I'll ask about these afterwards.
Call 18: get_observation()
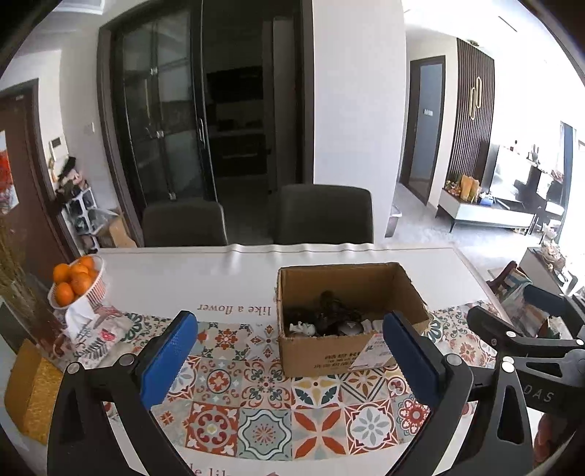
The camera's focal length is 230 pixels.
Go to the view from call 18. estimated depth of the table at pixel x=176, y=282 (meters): 0.59
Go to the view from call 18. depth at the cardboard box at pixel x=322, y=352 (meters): 0.30
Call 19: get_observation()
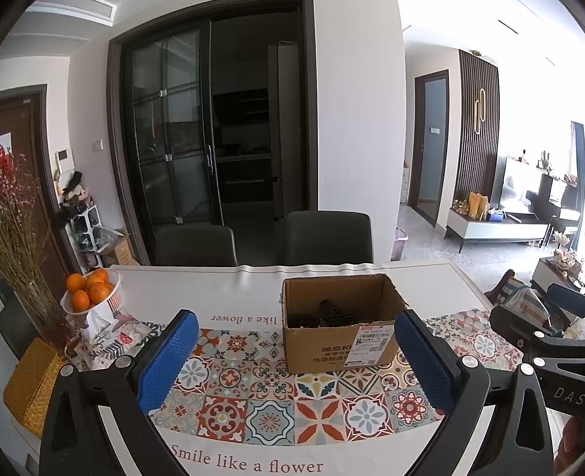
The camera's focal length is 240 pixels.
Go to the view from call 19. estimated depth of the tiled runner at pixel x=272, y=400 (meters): 0.39
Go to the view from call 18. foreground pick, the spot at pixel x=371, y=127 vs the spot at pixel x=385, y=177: spot at pixel x=371, y=127
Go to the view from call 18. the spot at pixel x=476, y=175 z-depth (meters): 2.05
